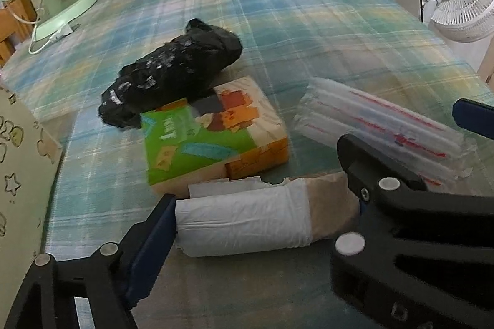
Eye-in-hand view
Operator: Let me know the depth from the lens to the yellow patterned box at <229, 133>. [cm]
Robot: 12.1 cm
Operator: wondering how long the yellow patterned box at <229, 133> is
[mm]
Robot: 69 mm
